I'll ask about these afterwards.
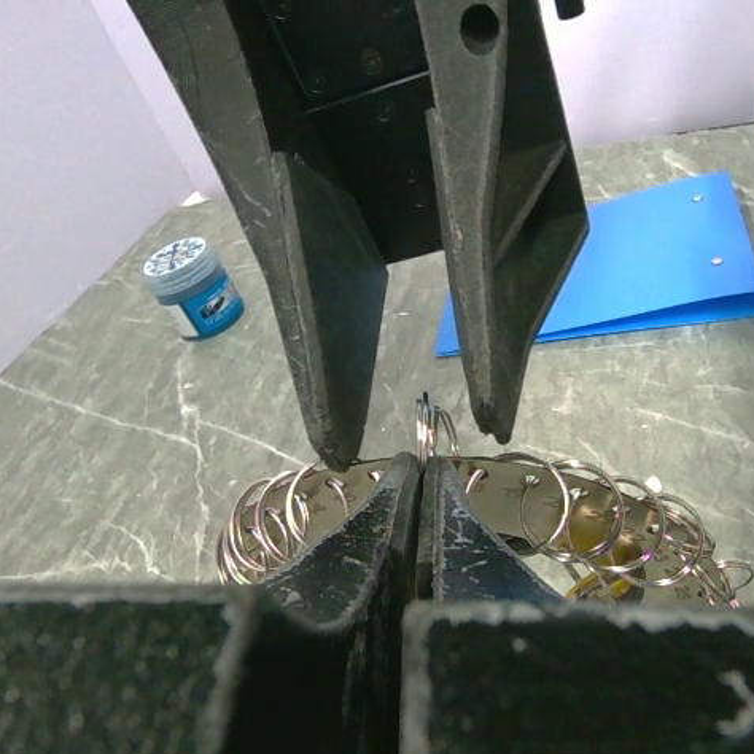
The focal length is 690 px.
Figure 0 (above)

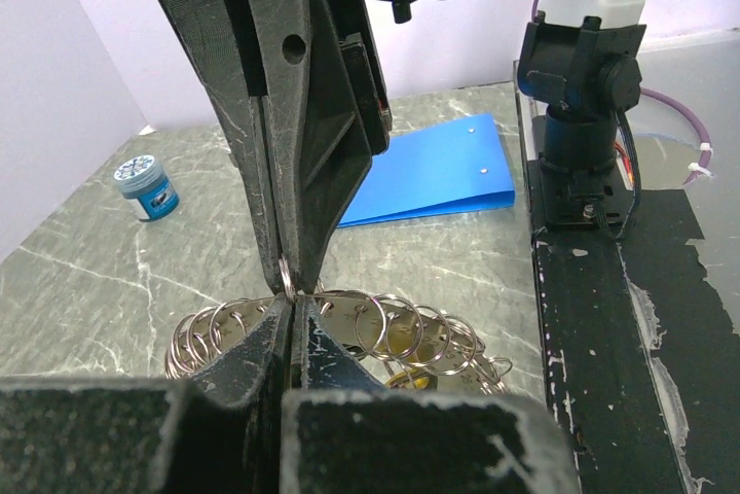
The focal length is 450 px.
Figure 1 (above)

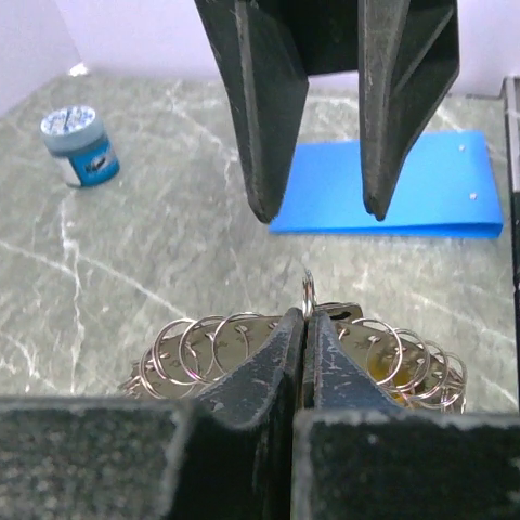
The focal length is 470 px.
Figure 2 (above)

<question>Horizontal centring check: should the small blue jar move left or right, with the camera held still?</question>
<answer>Right.</answer>
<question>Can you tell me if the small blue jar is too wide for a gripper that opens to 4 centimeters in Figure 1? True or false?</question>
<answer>True.</answer>
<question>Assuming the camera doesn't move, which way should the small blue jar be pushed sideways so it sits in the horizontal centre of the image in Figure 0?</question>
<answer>Right.</answer>
